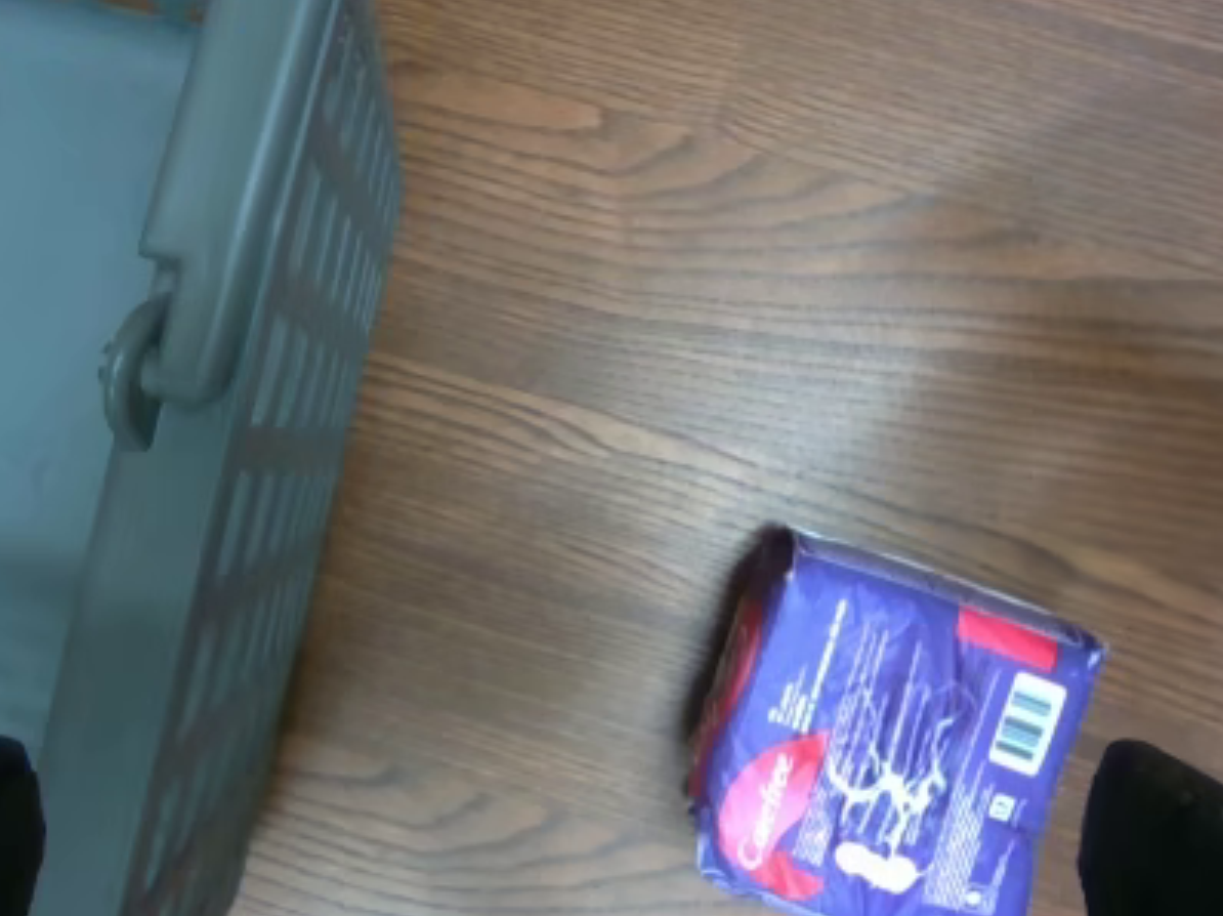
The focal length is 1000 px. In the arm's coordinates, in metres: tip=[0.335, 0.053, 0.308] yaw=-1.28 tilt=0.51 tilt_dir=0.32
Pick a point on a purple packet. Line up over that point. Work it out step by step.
Purple packet: at (904, 683)
Going straight down, the gripper lands at: (551, 564)
Error right in the picture: about 0.124 m
Error up in the picture: about -0.036 m
Picture right, in the arm's axes = (cos(yaw), sin(yaw)) = (cos(-1.28), sin(-1.28)) = (0.287, -0.958)
Picture up, in the arm's axes = (-sin(yaw), cos(yaw)) = (0.958, 0.287)
Move = error right * picture right + error up * picture up = 0.124 * (0.287, -0.958) + (-0.036) * (0.958, 0.287) = (0.001, -0.129) m
Goal = tip + move = (0.335, 0.053) + (0.001, -0.129) = (0.336, -0.076) m
Length of the move = sqrt(0.001^2 + (-0.129)^2) = 0.129 m
Already lined up (within 0.02 m)? 0.129 >= 0.02, so no
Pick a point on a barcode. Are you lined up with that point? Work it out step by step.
Barcode: at (1037, 702)
Going straight down, the gripper lands at: (551, 564)
Error right in the picture: about 0.170 m
Error up in the picture: about -0.042 m
Picture right, in the arm's axes = (cos(yaw), sin(yaw)) = (cos(-1.28), sin(-1.28)) = (0.287, -0.958)
Picture up, in the arm's axes = (-sin(yaw), cos(yaw)) = (0.958, 0.287)
Move = error right * picture right + error up * picture up = 0.170 * (0.287, -0.958) + (-0.042) * (0.958, 0.287) = (0.009, -0.175) m
Goal = tip + move = (0.335, 0.053) + (0.009, -0.175) = (0.344, -0.122) m
Length of the move = sqrt(0.009^2 + (-0.175)^2) = 0.175 m
Lined up (within 0.02 m)? 0.175 >= 0.02, so no
